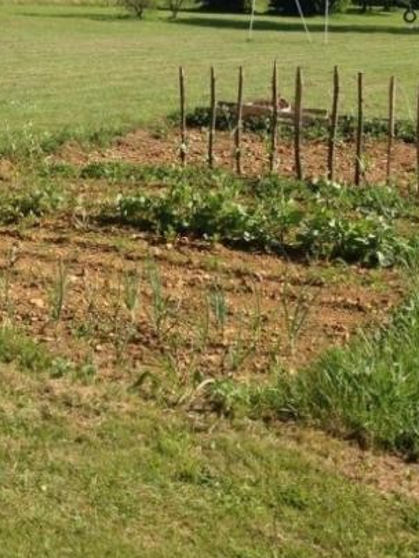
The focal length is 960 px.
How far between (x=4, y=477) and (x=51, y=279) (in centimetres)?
226

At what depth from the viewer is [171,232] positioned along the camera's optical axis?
265 inches

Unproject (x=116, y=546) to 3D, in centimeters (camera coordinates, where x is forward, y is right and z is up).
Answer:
(328, -31, -89)

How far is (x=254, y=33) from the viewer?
32.5m

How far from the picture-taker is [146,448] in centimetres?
392

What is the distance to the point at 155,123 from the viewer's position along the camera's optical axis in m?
11.4

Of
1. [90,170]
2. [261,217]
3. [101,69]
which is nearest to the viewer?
[261,217]

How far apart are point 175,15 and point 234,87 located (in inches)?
1113

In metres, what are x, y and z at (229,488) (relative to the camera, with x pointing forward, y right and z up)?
(3.67, 0.07, -0.78)

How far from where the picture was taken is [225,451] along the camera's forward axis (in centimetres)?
395

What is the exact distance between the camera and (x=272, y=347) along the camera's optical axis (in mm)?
4961

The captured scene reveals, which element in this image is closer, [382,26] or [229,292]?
[229,292]

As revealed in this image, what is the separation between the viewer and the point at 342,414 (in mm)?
4223

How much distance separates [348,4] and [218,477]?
162 ft

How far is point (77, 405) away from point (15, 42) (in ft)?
70.9

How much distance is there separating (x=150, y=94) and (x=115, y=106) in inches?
62.3

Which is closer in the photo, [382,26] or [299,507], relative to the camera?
[299,507]

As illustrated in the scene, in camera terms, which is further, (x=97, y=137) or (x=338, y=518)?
(x=97, y=137)

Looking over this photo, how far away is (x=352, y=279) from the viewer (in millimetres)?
6061

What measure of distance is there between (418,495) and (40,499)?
1.40 meters

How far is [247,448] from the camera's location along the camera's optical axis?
3.98 meters

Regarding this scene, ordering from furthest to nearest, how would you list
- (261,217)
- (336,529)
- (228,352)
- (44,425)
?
1. (261,217)
2. (228,352)
3. (44,425)
4. (336,529)

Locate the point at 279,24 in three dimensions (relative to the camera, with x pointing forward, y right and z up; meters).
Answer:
(40.07, 2.96, 10.79)
